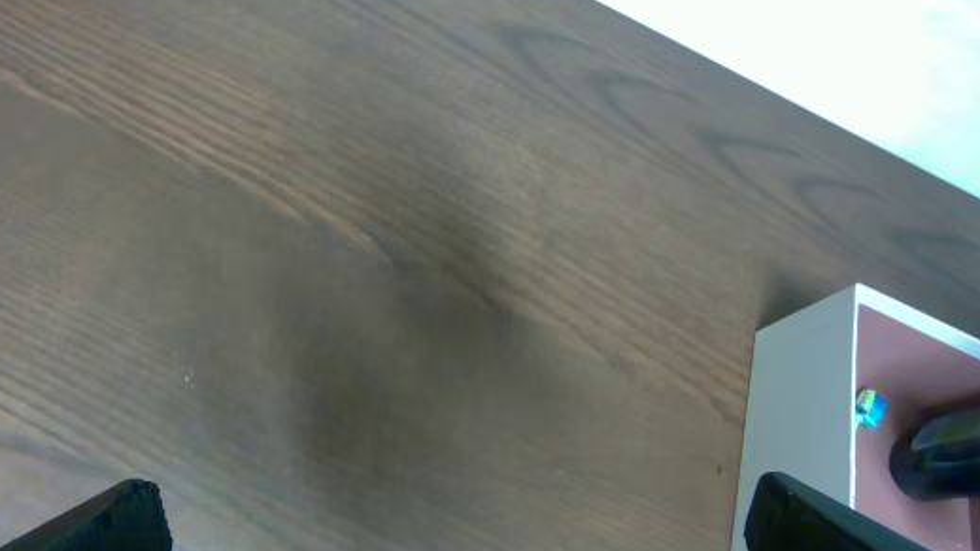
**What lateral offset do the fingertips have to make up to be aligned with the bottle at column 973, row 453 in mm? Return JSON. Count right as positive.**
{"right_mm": 323}

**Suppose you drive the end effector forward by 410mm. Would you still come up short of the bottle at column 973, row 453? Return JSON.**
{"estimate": false}

